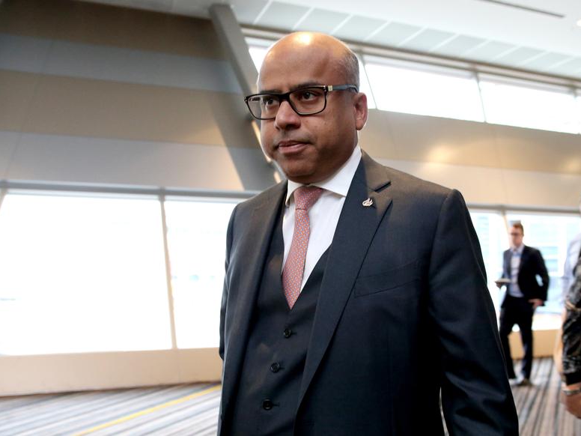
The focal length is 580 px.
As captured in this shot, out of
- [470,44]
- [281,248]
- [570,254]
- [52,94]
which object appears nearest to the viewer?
[281,248]

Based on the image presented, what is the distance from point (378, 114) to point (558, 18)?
2.59 meters

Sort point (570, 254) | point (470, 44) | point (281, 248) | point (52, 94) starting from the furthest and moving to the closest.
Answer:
point (470, 44) > point (52, 94) > point (570, 254) > point (281, 248)

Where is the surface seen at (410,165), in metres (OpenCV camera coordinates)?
(1.71, -0.74, 8.18)

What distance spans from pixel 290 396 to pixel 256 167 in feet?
20.2

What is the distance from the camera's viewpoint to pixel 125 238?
6964 millimetres

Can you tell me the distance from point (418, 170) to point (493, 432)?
7308mm

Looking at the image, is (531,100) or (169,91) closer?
(169,91)

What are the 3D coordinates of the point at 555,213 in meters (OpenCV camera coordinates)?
(4.37, -0.07, 9.51)

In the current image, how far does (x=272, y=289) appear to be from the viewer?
1343mm

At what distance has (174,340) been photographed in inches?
270

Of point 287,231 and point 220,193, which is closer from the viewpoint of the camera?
point 287,231

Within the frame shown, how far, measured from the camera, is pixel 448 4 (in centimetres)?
694

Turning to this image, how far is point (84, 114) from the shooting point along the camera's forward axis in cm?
673

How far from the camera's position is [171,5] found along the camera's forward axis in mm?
7273

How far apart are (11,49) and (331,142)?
6.66m

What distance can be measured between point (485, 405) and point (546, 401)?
193 inches

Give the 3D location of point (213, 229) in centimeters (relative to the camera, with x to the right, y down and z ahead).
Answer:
(-99, 15, 742)

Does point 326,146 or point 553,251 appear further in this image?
point 553,251

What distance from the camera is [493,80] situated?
9.55 m

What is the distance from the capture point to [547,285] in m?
6.01

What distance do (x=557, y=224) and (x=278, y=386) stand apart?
9390 millimetres

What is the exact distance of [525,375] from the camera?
6210 mm
